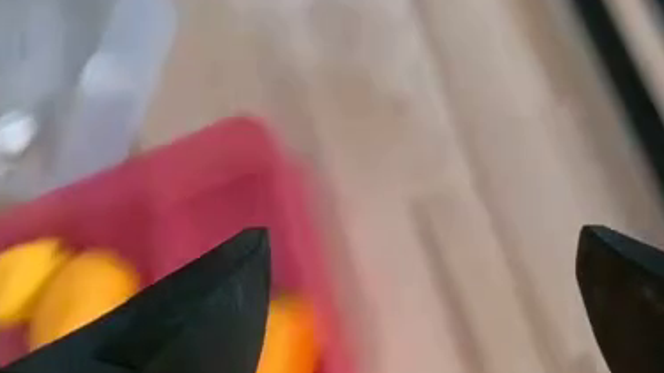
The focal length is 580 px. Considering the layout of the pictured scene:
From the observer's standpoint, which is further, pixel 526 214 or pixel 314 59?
pixel 314 59

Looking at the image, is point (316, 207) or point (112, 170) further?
point (316, 207)

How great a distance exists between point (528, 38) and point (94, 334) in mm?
355

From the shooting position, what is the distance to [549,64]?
1.173ft

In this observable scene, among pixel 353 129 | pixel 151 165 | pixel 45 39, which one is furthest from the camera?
pixel 45 39

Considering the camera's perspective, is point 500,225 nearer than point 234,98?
Yes

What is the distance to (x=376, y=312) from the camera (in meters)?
0.36

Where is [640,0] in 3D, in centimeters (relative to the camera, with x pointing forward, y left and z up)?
(34.5, -19.7, 11.9)

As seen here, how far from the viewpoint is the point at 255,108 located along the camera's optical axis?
16.53 inches

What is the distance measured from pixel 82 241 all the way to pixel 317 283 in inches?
7.12

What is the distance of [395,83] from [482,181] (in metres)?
0.09

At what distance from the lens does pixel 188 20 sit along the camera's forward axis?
45.6cm

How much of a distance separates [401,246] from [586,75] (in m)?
0.16

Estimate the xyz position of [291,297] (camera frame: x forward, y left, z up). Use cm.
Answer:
(35.7, 2.4, -6.7)

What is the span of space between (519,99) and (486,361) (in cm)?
16.3

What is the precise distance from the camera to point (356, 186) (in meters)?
0.38

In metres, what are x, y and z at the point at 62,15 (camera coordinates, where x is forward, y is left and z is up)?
(0.496, 0.226, 0.145)

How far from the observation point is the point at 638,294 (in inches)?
3.29

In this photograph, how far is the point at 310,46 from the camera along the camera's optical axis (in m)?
0.42

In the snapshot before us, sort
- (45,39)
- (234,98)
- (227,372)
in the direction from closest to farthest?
(227,372)
(234,98)
(45,39)

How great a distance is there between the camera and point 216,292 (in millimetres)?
81

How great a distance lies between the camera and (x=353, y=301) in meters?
0.37
